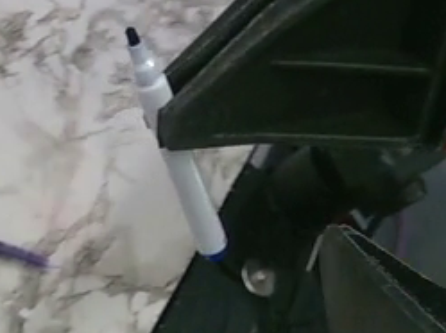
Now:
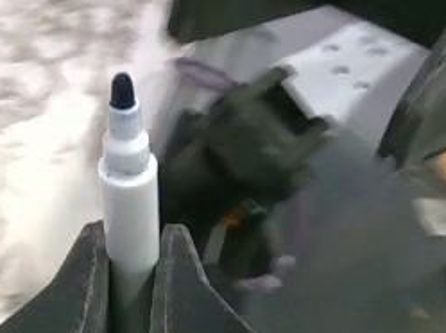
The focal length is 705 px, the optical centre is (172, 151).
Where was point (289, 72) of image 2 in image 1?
hidden
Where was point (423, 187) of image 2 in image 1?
out of view
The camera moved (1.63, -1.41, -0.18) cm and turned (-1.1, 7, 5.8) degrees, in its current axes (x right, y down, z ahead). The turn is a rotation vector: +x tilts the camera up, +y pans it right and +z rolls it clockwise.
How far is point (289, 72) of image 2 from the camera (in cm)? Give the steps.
Same point in image 1: hidden, so can't triangulate
Depth by eye ≈ 49.2 cm
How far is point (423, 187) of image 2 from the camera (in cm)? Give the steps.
Same point in image 1: out of view, so can't triangulate
Depth by eye ≈ 86.8 cm
